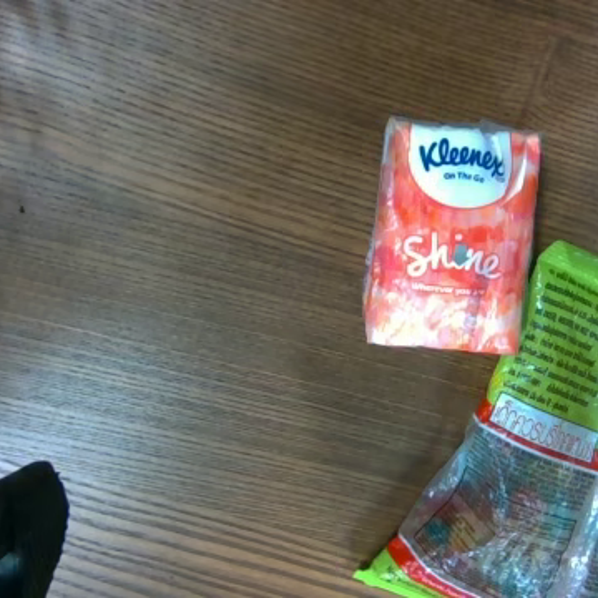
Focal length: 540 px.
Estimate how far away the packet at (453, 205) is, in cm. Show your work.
Physical size ≈ 7.3 cm
Edge pixels: (439, 348), (462, 125)
Size in the image = sqrt((462 - 439)^2 + (348 - 125)^2) = 224 px
Depth = focal length * physical size / size in the image = 540 * 7.3 / 224 = 17.6 cm
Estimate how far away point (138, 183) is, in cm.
20.0
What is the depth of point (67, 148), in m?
0.196
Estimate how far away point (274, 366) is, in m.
0.218
